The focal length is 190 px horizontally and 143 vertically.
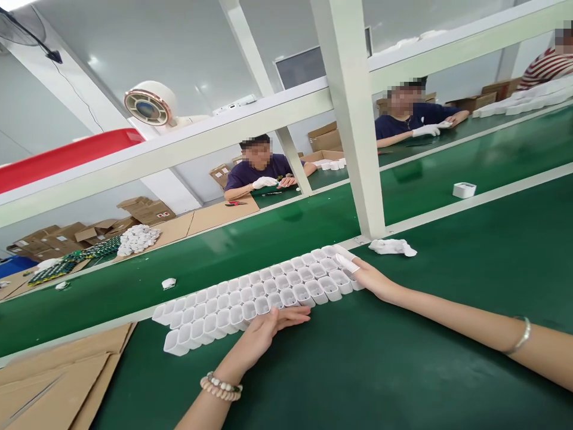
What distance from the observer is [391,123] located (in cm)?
136.4

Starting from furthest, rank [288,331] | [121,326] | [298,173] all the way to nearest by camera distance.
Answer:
[298,173] → [121,326] → [288,331]

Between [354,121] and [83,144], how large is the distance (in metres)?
0.433

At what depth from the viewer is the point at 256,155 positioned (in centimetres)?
104.7

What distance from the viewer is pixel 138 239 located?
875 mm

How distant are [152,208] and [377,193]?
407.7cm

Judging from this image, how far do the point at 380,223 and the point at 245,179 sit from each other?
0.898 metres

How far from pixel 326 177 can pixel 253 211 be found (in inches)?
25.09

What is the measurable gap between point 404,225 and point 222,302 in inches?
20.34

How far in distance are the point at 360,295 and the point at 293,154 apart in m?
0.638

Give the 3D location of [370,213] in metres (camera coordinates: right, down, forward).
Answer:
(0.185, -0.004, 0.449)

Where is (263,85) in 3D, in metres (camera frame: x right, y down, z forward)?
(-0.073, -0.535, 0.590)

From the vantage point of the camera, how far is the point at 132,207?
11.052 ft

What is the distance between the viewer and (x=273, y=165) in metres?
1.193

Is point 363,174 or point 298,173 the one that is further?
point 298,173

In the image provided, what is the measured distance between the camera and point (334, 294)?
1.244ft

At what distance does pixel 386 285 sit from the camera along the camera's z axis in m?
0.327

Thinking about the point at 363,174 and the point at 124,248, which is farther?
the point at 124,248

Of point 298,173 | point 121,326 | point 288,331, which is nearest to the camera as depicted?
point 288,331

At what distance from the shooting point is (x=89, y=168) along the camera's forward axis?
264mm

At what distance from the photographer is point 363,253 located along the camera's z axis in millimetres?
477

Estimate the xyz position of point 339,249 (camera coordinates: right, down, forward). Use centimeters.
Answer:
(11.8, 10.3, 44.3)
